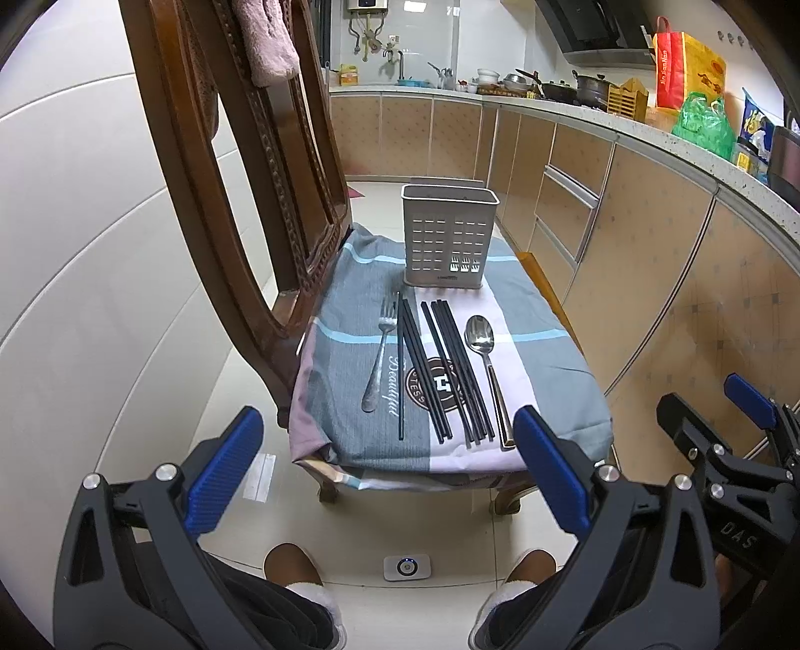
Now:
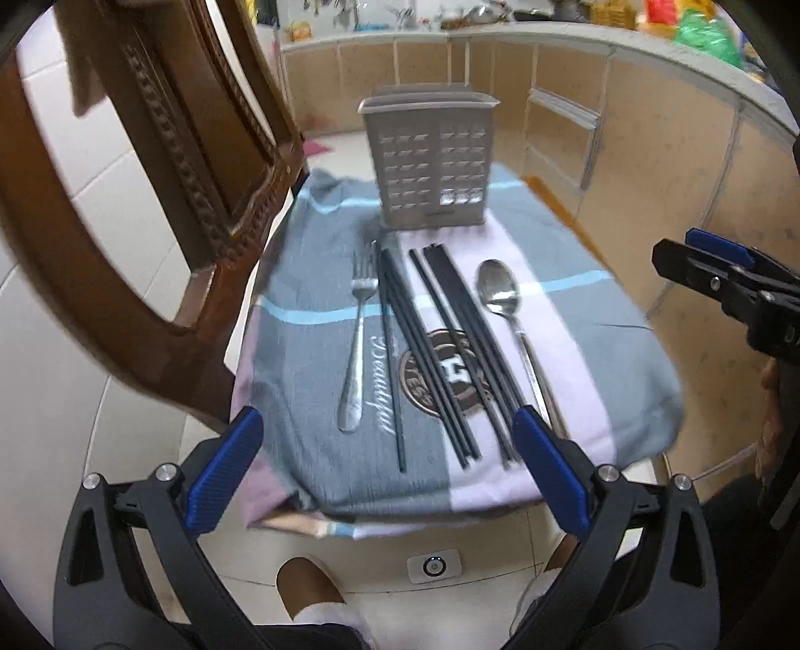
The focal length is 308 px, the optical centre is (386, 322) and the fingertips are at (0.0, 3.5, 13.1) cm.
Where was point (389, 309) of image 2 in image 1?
[403, 340]
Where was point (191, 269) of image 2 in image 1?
[279, 290]
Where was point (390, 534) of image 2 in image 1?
[384, 488]
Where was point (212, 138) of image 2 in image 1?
[302, 201]
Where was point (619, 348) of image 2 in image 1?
[561, 384]
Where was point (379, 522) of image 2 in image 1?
[378, 478]
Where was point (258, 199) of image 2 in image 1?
[322, 249]
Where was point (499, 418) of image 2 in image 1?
[467, 416]
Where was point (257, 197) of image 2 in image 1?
[321, 247]
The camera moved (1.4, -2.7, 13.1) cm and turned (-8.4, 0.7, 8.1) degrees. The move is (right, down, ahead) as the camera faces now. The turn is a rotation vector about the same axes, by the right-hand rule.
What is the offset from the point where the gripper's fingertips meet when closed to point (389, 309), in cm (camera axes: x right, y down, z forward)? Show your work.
In image 1: (403, 340)
Lens distortion: small
With the camera's turn undone = (403, 340) rotated by (8.4, -0.7, -8.1) degrees = (398, 293)
Disparity in y = 293 − 309 = -16 px
Pixels from centre = 293 − 322 = -29 px
Depth = (focal length × move down − pixels from centre × move ahead) / disparity = (308 × (-2.7) − (-29) × 13.1) / (-16) = (-831.6 − (-379.9)) / (-16) = -451.7 / (-16) = 28.2 cm
Right of the camera = (x − centre x) × depth / focal length = (389 − 386) × 28.2 / 308 = 0.3 cm
Down from the camera = (y − centre y) × depth / focal length = (309 − 322) × 28.2 / 308 = -1.2 cm
From the fingertips = (right, down, depth) − fingertips = (0.3, -1.2, 28.2) − (0.0, 3.5, 13.1) = (0.3, -4.7, 15.1) cm
Is that point where the fingertips would close? no
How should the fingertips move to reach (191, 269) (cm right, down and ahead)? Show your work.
In image 1: (279, 290)
Lens distortion: too large to triangulate
Estimated depth ≈ 20.0 cm
Right of the camera ≈ -15.0 cm
Down from the camera ≈ -4.0 cm
From the fingertips = (right, down, depth) − fingertips = (-15.0, -4.0, 20.0) − (0.0, 3.5, 13.1) = (-15.0, -7.5, 6.9) cm
Is that point where the fingertips would close? no
